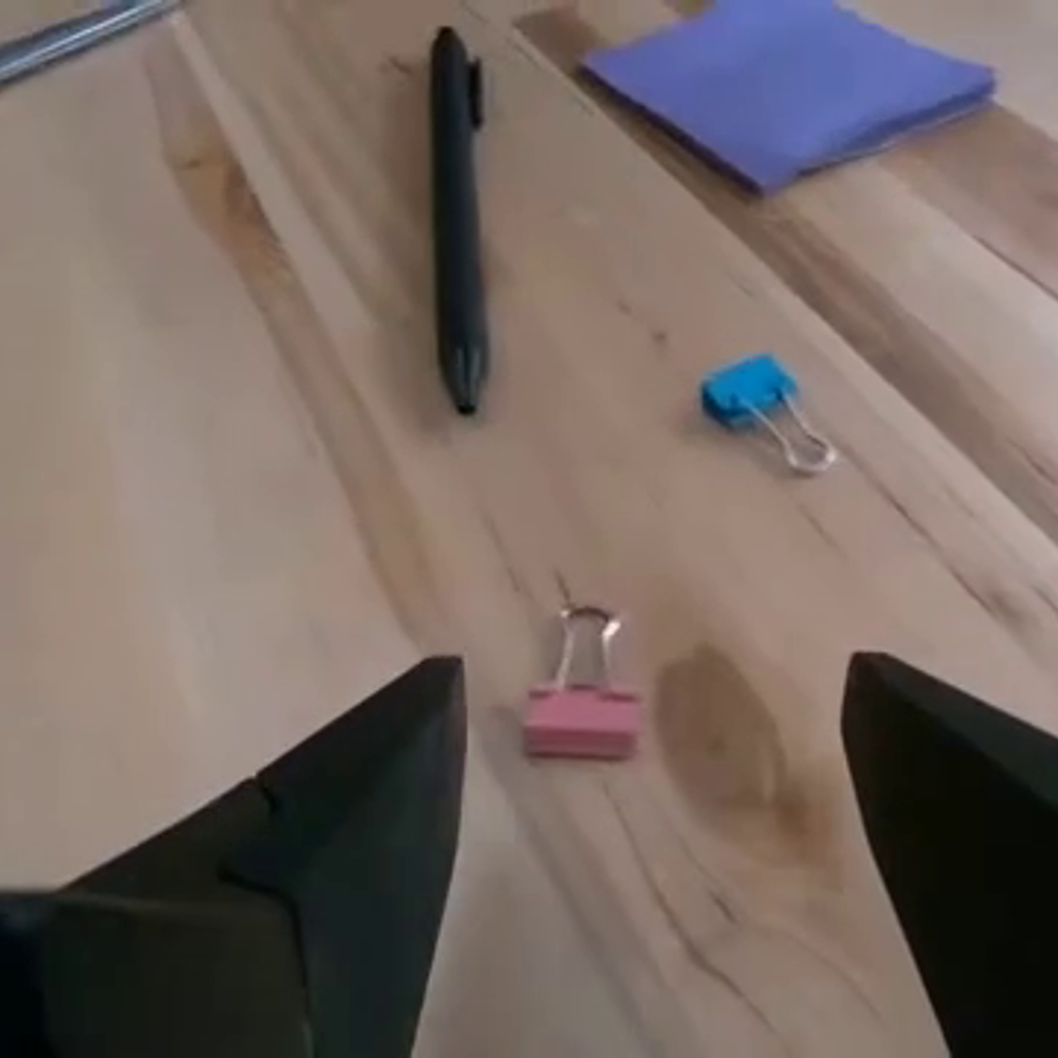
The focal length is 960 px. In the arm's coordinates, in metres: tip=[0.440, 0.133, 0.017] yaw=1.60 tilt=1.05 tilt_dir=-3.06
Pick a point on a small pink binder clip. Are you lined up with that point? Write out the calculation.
Small pink binder clip: at (583, 700)
Spot straight below the gripper: (673, 786)
Gap right in the image: about -0.012 m
Gap up in the image: about 0.011 m
Image right, in the arm's axes = (cos(yaw), sin(yaw)) = (cos(1.60), sin(1.60)) = (-0.029, 1.000)
Image up, in the arm's axes = (-sin(yaw), cos(yaw)) = (-1.000, -0.029)
Move = gap right * image right + gap up * image up = -0.012 * (-0.029, 1.000) + 0.011 * (-1.000, -0.029) = (-0.011, -0.012) m
Goal = tip + move = (0.440, 0.133) + (-0.011, -0.012) = (0.429, 0.121) m
Distance to move = sqrt((-0.011)^2 + (-0.012)^2) = 0.016 m
Lined up (within 0.02 m)? 0.016 < 0.02, so yes
